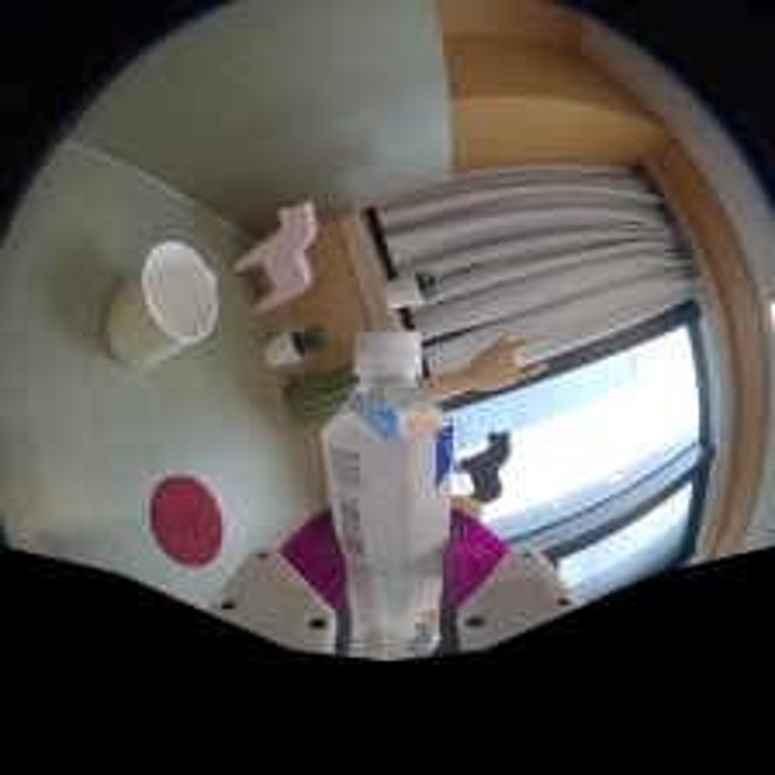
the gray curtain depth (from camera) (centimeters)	70.9
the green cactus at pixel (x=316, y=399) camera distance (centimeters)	46.4
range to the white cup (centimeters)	22.7
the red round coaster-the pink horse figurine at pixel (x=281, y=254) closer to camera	red round coaster
